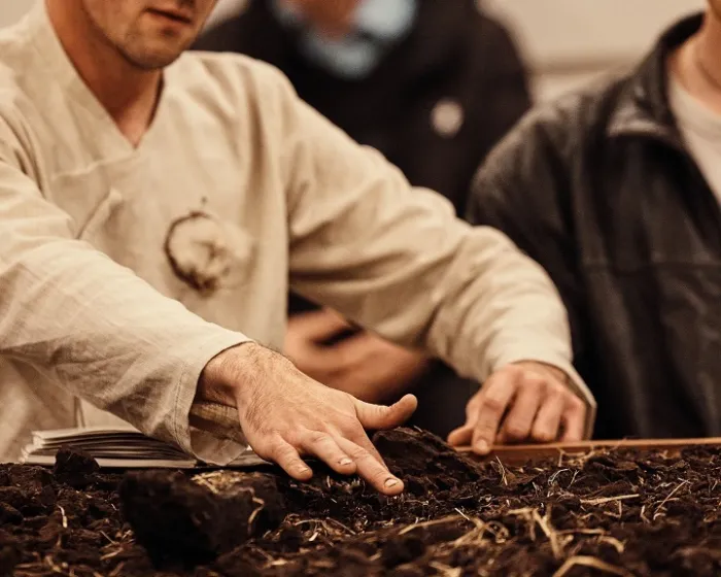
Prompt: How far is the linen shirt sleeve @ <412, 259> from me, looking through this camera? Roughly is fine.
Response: 172 centimeters

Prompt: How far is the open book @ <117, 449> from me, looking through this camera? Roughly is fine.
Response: 138 centimeters

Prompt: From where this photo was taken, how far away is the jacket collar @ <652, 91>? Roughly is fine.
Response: 192 centimeters

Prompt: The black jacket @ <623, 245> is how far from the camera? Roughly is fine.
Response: 191 centimeters

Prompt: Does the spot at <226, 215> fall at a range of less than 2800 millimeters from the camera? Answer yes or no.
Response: yes

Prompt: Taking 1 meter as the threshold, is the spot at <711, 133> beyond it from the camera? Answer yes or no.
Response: yes

